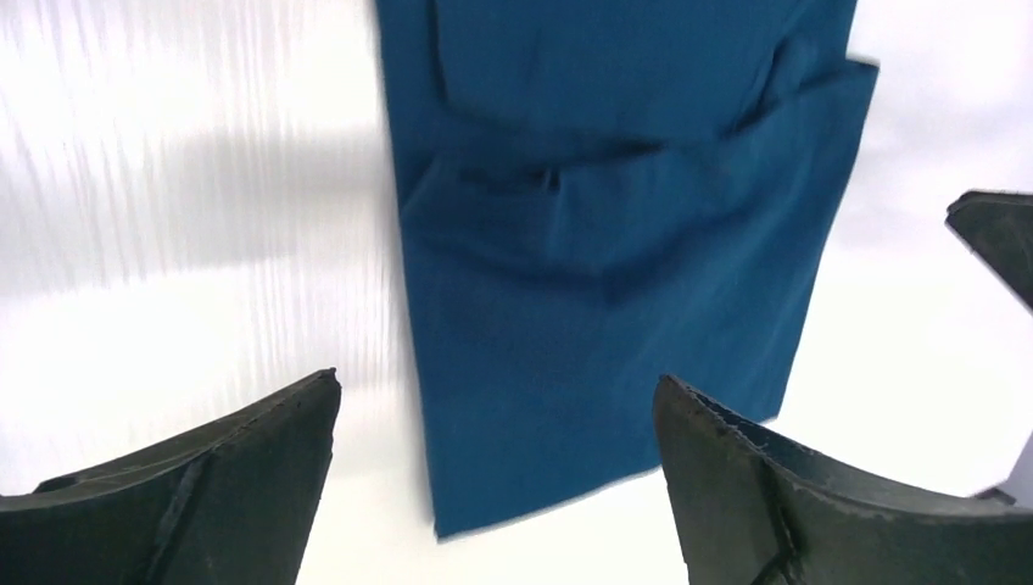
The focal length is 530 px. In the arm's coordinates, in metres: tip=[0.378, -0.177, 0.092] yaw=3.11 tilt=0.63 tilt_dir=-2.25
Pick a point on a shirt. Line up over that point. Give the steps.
Shirt: pixel (609, 244)
Spot straight below the gripper: (433, 303)
Gap right in the image ~ 0.076 m
Gap up in the image ~ 0.017 m
Image right, in the arm's axes = (cos(yaw), sin(yaw)) = (cos(3.11), sin(3.11)) = (-1.000, 0.032)
Image up, in the arm's axes = (-sin(yaw), cos(yaw)) = (-0.032, -1.000)
Move = gap right * image right + gap up * image up = 0.076 * (-1.000, 0.032) + 0.017 * (-0.032, -1.000) = (-0.077, -0.015) m
New position = tip + move = (0.378, -0.177) + (-0.077, -0.015) = (0.301, -0.192) m
Length of the move = sqrt((-0.077)**2 + (-0.015)**2) = 0.078 m
Lined up before the move (within 0.02 m)? 0.078 >= 0.02, so no
